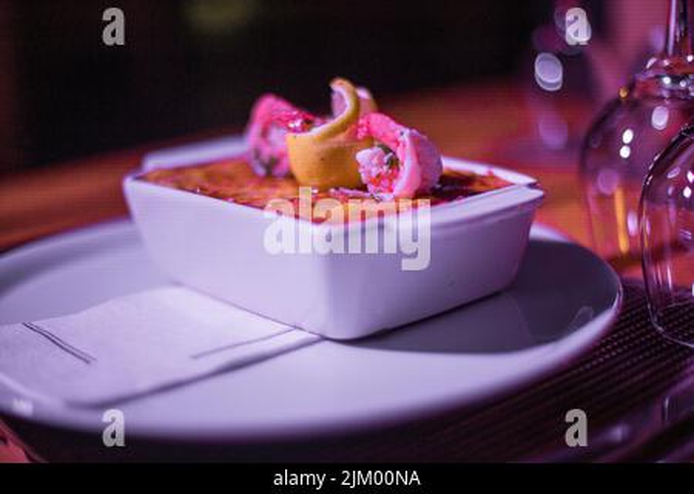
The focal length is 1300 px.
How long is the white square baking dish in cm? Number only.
13.2
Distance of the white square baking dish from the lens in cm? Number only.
43.1
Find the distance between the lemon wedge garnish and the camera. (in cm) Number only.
47.8
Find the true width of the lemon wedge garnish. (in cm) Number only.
2.8
